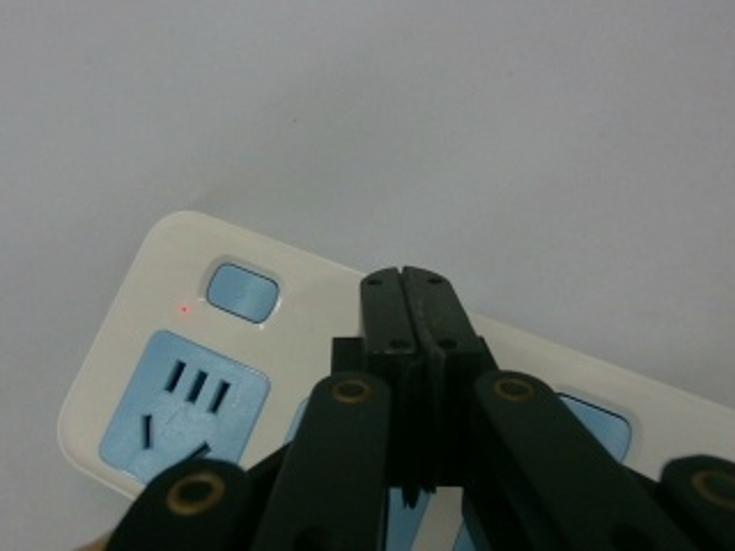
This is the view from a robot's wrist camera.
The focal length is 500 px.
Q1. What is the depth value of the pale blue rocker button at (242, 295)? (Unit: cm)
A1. 12

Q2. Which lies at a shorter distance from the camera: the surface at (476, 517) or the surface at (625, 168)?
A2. surface at (476, 517)

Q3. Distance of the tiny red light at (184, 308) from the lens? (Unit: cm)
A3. 13

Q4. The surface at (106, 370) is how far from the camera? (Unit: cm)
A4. 12

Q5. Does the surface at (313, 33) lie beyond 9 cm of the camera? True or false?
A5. true

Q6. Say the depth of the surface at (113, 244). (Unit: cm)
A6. 17

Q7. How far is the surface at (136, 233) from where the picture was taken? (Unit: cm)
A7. 17

